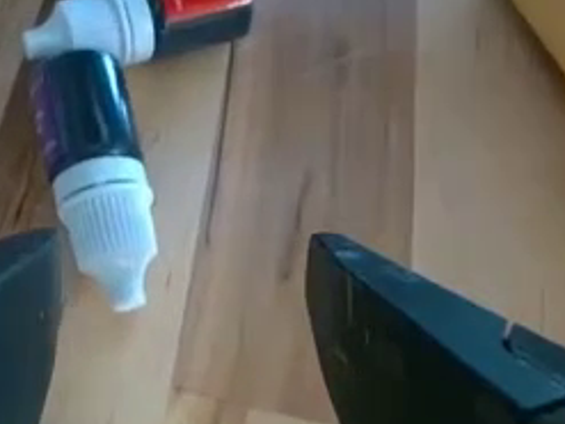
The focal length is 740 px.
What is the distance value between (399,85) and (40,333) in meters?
0.115

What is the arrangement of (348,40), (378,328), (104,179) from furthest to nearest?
(348,40) → (104,179) → (378,328)

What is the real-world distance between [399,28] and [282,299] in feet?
0.254

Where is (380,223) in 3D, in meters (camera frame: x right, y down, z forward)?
(0.019, 0.002, 0.162)

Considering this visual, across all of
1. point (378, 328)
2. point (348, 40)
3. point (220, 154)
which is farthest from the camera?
point (348, 40)

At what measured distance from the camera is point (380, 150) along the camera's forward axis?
170mm

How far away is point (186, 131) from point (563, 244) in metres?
0.084

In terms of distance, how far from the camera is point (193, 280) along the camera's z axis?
0.143 m

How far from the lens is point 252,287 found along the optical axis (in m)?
0.147

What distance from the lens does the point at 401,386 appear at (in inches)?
3.31

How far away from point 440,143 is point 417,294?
0.302ft

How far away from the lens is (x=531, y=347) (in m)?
0.078

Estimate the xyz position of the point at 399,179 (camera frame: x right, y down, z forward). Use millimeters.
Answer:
(24, -7, 168)

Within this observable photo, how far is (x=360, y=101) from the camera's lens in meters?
0.173

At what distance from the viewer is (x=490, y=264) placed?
0.166 m

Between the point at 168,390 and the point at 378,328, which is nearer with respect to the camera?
the point at 378,328

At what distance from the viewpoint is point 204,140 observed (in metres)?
0.156

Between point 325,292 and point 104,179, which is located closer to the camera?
point 325,292

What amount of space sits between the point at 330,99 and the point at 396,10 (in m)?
0.035

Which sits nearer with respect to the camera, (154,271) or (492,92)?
(154,271)

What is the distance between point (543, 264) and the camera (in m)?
0.170

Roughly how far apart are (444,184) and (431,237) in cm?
1.4

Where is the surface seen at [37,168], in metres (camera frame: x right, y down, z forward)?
(-0.048, -0.008, 0.141)
